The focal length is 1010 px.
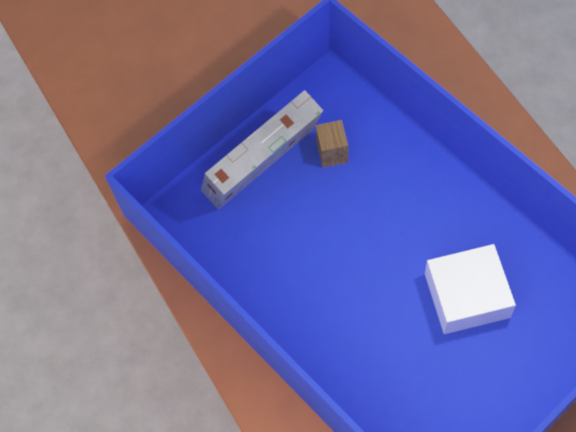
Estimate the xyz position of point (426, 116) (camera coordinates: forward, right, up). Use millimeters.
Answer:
(1394, 192, 139)

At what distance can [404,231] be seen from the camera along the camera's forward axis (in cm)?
135.9

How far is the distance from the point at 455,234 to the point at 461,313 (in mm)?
138

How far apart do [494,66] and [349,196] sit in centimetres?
95.2

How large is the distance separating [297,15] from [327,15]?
0.124 metres

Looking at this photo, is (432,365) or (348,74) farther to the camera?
(348,74)

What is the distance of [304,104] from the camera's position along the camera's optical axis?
52.91 inches

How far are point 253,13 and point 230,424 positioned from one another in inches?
31.52

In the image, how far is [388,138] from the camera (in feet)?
4.663

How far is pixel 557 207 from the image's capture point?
127.8 centimetres

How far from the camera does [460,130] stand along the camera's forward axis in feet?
4.404

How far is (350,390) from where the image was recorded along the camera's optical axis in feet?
4.171

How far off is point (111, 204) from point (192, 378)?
64.0cm

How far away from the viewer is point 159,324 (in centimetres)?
200.2

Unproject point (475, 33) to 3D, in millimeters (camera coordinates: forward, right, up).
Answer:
(2250, 420, 410)

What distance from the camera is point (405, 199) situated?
1.380 m

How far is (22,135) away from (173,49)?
80.8 centimetres

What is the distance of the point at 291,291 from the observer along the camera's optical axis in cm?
133.2

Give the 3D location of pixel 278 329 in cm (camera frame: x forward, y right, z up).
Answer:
(131.1, -1.3, -14.8)
